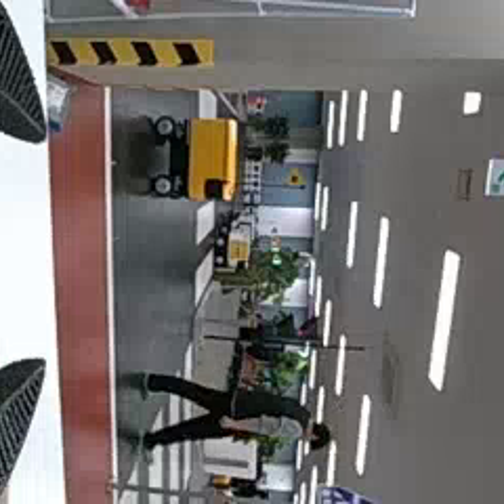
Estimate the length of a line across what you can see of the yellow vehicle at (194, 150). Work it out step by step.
Physical size: about 69.2 cm
Opposite edges: (193, 198), (196, 120)
Size in the image = sqrt((196 - 193)^2 + (198 - 120)^2) = 78 px
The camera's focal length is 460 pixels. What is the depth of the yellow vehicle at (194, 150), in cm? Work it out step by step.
Depth = focal length * physical size / size in the image = 460 * 69.2 / 78 = 408.1 cm
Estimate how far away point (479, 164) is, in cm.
354.8
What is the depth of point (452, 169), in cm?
408.4
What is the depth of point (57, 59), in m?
2.070
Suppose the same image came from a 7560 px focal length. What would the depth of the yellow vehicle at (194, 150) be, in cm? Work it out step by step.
Depth = focal length * physical size / size in the image = 7560 * 69.2 / 78 = 6707.1 cm
